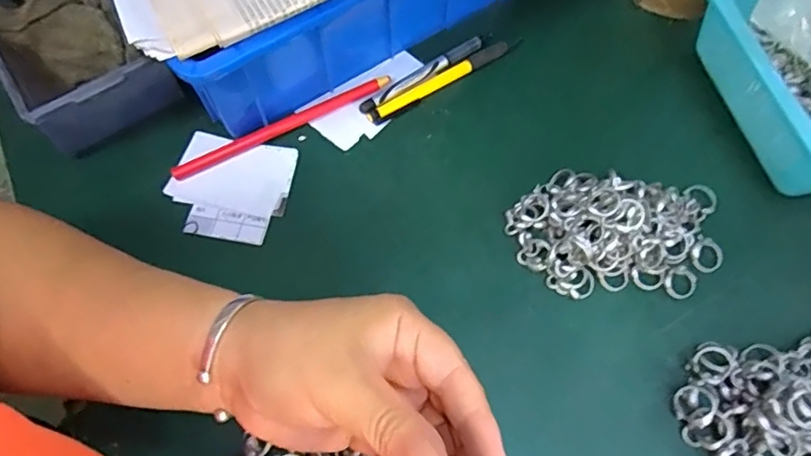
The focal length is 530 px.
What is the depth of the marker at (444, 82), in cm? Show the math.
Opposite edges: (369, 120), (507, 44)
Real span parallel to the image plane ≈ 11.8 cm
Apparent span = √((507 - 369)² + (120 - 44)²) = 158 px
Depth = focal length · real span / apparent span = 530 · 11.8 / 158 = 39.6 cm
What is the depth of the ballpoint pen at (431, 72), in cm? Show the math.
Opposite edges: (359, 109), (490, 36)
Real span parallel to the image plane ≈ 11.5 cm
Apparent span = √((490 - 359)² + (109 - 36)²) = 150 px
Depth = focal length · real span / apparent span = 530 · 11.5 / 150 = 40.6 cm
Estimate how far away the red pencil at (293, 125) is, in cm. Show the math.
Opposite edges: (172, 177), (390, 77)
Real span parallel to the image plane ≈ 17.4 cm
Apparent span = √((390 - 172)² + (177 - 77)²) = 240 px
Depth = focal length · real span / apparent span = 530 · 17.4 / 240 = 38.4 cm
